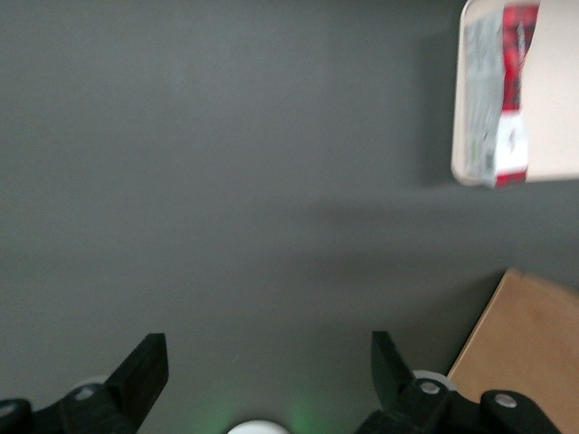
Input: camera to the red cookie box at pixel (502, 91) distance pls
Measure in m.
Output: 0.46m
Input: How far does the camera sit from the cabinet at pixel (525, 344)? Measure in m.
Output: 0.49m
Input: How far into the scene is the surface at (118, 206), counting from the camera? Measure in m.
Output: 0.56m
Input: Give me the range from the camera to the tray at pixel (556, 91). Measure in m.
Output: 0.51m
